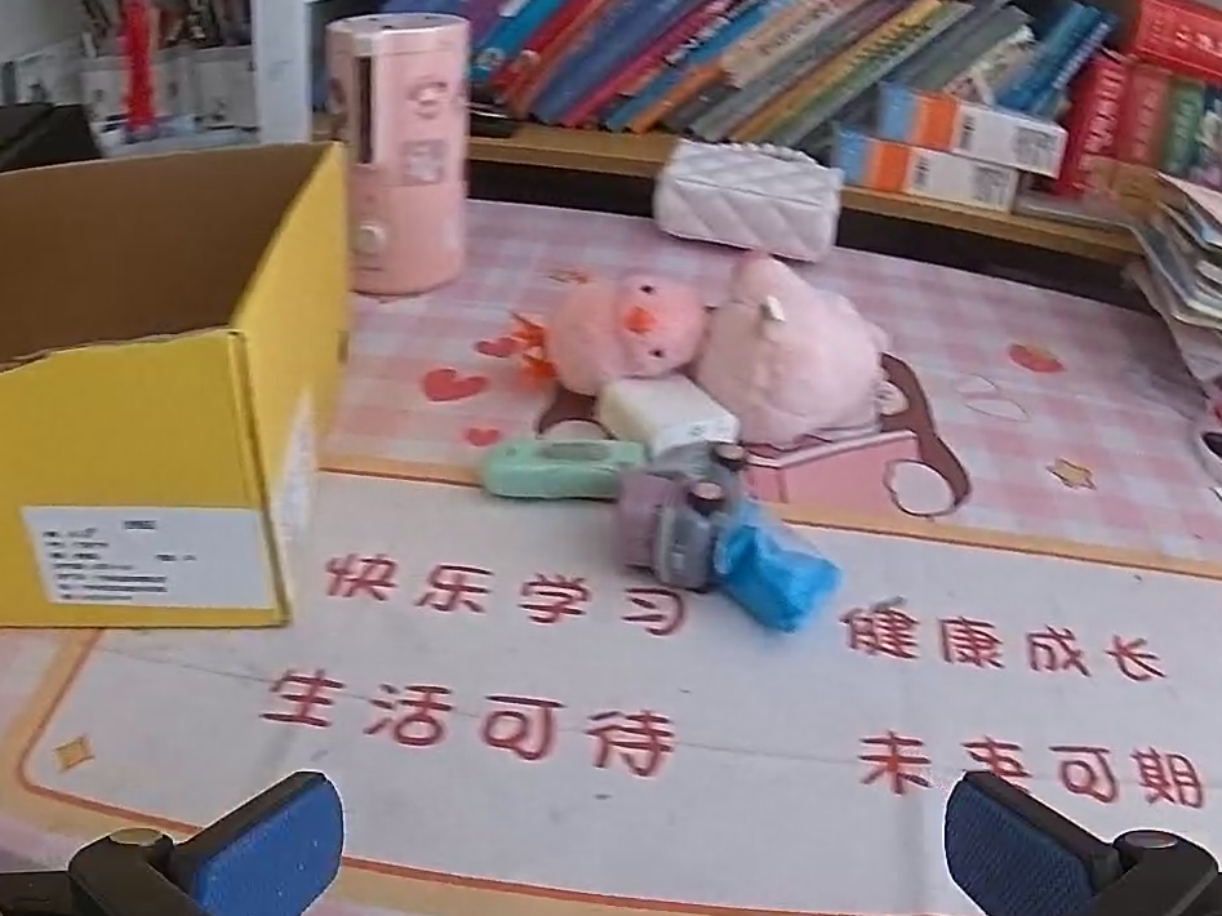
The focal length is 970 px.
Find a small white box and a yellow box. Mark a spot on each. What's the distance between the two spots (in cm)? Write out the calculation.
Small white box: at (662, 414), depth ~ 41.3 cm
Yellow box: at (53, 396), depth ~ 25.2 cm
Gap across the image ~ 18.9 cm
Depth gap = 41.3 - 25.2 = 16.1 cm
Straight-line distance = sqrt(gap across the image**2 + depth gap**2) = sqrt(18.9**2 + 16.1**2) = 24.8 cm
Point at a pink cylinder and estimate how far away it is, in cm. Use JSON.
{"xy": [398, 71], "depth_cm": 46.4}
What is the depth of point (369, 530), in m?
0.375
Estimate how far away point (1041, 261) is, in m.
0.692
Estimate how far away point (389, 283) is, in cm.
54.1
